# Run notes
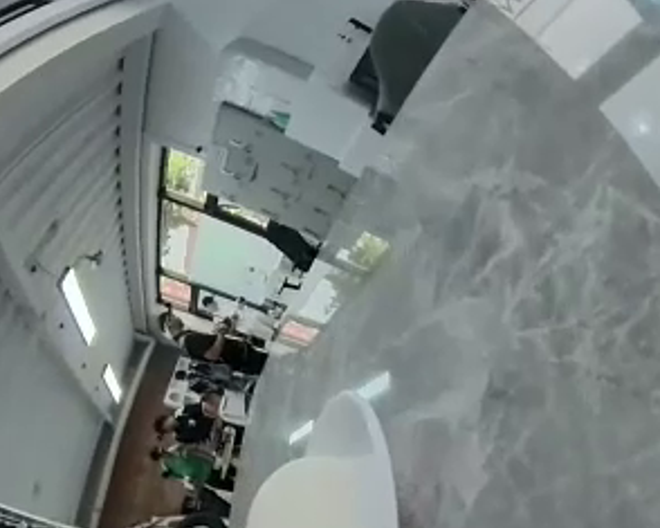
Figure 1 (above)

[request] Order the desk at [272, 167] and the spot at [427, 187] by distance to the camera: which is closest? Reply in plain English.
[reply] The spot at [427, 187] is in front.
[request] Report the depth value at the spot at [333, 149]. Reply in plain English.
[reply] That's 9.1 ft.
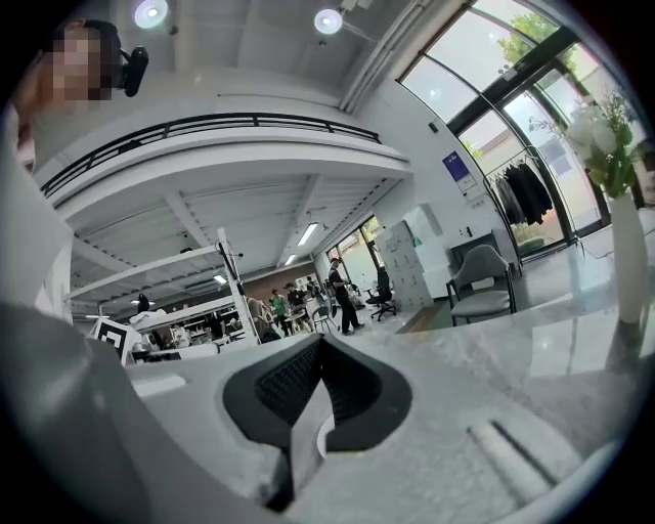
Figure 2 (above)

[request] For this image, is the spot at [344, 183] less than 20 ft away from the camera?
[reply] yes
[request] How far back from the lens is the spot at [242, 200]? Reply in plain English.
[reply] Its depth is about 7.1 ft.
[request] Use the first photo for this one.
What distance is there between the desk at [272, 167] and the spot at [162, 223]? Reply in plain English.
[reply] That's roughly 7.9 ft.
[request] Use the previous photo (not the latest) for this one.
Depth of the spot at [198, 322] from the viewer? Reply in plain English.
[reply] The spot at [198, 322] sits about 19.8 ft away.
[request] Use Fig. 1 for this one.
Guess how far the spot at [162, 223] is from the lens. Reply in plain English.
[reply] I'd estimate 15.3 ft.
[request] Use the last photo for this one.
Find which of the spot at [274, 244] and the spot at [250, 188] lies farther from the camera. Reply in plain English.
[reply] the spot at [274, 244]
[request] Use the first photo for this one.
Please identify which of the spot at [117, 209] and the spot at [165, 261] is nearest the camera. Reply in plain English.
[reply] Should be the spot at [117, 209].
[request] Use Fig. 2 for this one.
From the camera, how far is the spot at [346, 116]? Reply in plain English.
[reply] The depth is 9.9 ft.
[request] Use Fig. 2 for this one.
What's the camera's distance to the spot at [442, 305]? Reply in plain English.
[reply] 7.4 ft or so.
